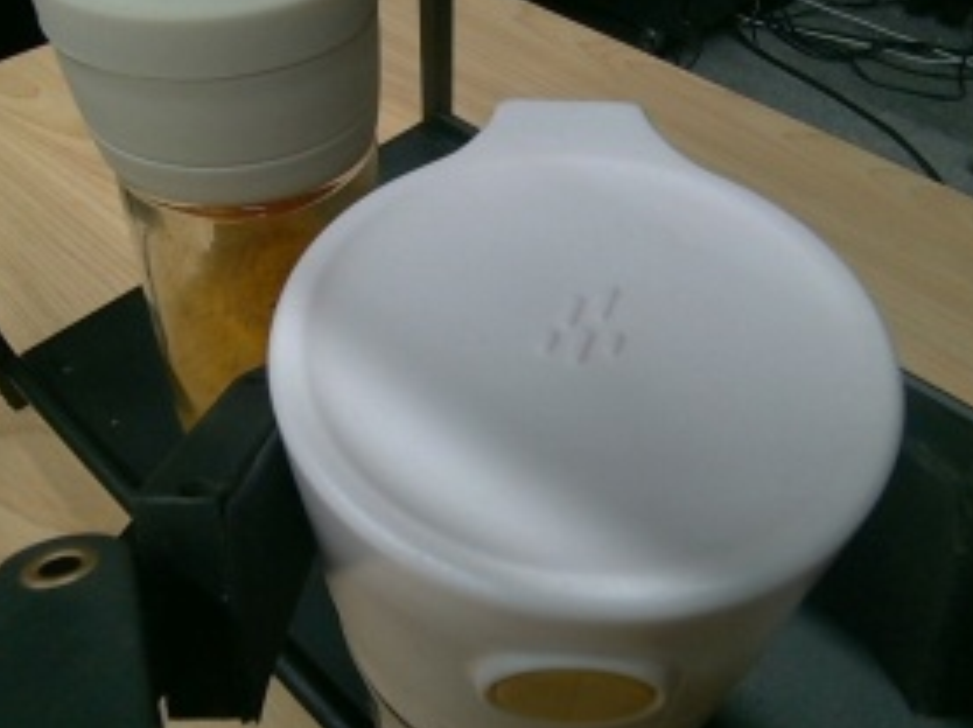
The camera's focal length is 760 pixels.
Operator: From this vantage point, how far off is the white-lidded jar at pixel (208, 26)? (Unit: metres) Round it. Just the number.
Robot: 0.11
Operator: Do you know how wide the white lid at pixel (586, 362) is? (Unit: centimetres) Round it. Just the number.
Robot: 6
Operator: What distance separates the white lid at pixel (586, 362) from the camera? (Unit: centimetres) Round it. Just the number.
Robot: 7
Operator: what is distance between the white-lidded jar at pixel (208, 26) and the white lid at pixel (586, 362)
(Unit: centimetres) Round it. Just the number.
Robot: 8
